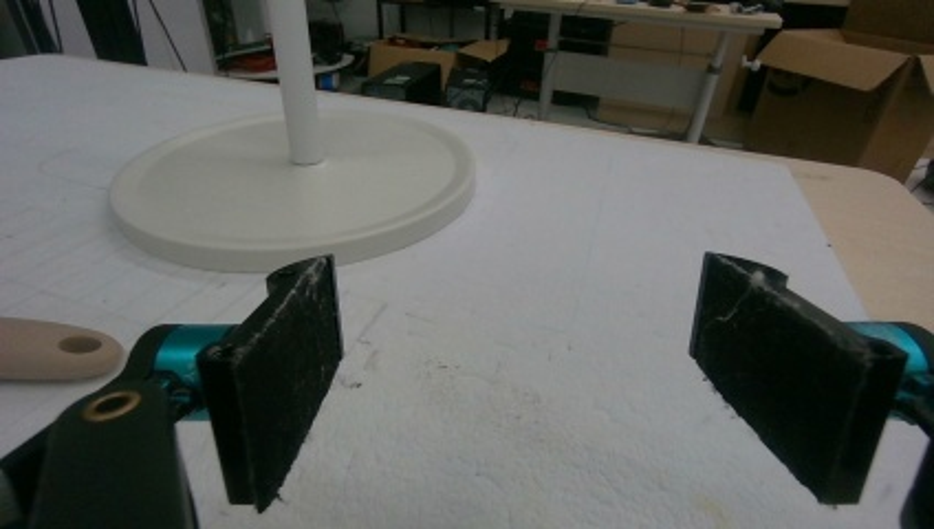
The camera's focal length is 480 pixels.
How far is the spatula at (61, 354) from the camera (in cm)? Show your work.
True size ≈ 1.9 cm
Opposite edges: (60, 379), (63, 324)
Size in the image = √((63 - 60)² + (379 - 324)²) = 55 px
Depth = focal length · true size / size in the image = 480 · 1.9 / 55 = 16.6 cm
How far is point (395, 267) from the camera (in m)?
0.223
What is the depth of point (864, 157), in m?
1.712
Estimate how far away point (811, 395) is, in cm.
6.8
